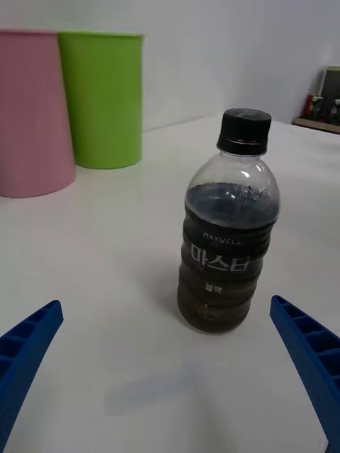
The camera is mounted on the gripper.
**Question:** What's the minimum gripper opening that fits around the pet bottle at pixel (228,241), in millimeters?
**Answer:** 62 millimeters

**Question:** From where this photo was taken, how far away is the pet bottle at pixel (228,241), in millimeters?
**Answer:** 189 millimeters

